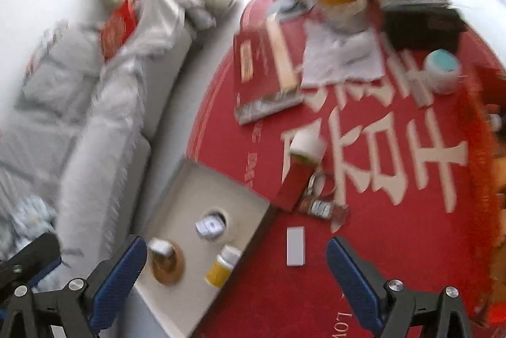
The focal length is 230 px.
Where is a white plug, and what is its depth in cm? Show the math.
Pixel: (210, 226)
Edges: (198, 236), (225, 216)
Apparent span = √((225 - 198)² + (236 - 216)²) = 34 px
Actual span ≈ 4.9 cm
Distance = focal length · actual span / apparent span = 230 · 4.9 / 34 = 33.1 cm
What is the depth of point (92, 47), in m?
1.19
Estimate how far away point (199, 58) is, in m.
1.44
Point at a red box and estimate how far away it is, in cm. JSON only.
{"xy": [263, 76], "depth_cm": 38.9}
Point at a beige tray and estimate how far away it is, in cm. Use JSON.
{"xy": [175, 204], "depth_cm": 42.2}
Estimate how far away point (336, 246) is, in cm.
9.5
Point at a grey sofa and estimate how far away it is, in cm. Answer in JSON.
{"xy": [105, 112], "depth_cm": 88.5}
